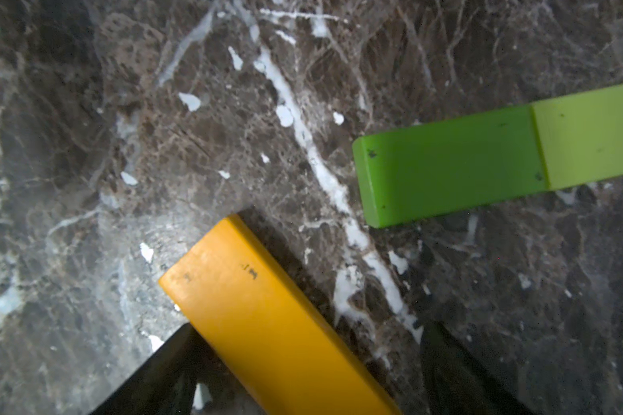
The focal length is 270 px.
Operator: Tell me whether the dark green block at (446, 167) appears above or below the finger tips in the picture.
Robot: above
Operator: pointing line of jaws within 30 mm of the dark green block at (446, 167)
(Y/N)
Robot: N
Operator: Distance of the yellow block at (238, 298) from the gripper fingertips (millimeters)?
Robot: ~29 mm
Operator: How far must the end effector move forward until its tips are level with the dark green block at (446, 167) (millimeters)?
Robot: ~22 mm
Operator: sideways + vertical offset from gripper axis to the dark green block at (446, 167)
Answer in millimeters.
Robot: right: 47 mm, then up: 52 mm
